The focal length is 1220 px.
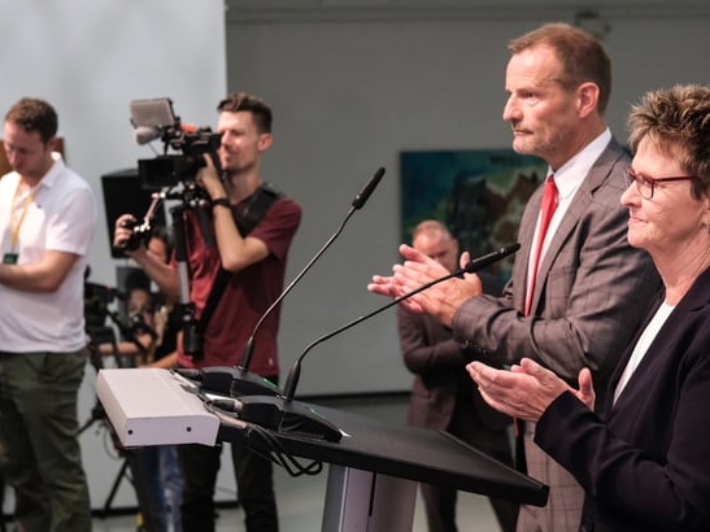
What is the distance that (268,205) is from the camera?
12.7 ft

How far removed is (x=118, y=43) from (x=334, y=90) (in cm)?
394

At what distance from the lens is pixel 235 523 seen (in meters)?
5.73

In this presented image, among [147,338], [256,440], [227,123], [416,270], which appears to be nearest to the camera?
[256,440]

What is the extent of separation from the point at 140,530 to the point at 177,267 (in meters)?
1.79

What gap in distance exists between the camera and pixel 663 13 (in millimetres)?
9944

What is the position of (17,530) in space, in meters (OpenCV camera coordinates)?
(-1.18, 0.92, 4.23)

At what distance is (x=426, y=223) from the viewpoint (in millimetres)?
4702

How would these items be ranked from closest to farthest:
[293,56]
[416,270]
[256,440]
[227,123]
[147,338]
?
[256,440]
[416,270]
[227,123]
[147,338]
[293,56]

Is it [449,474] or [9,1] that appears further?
[9,1]

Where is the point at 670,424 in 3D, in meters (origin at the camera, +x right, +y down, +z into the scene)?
(0.44, 0.22, 1.72)

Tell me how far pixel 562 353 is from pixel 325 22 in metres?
7.60

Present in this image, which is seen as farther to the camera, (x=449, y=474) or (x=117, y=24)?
(x=117, y=24)

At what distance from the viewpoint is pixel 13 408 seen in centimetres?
413

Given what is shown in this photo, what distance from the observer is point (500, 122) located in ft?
32.4

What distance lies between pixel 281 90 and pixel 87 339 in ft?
16.7

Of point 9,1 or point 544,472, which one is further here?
point 9,1

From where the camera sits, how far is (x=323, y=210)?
964cm

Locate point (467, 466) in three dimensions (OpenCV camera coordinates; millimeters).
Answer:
(157, 280, 1707)

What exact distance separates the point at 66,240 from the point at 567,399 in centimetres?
269

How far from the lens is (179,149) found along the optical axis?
3.91 metres

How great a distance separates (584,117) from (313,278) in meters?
7.18

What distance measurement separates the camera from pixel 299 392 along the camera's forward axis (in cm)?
1037
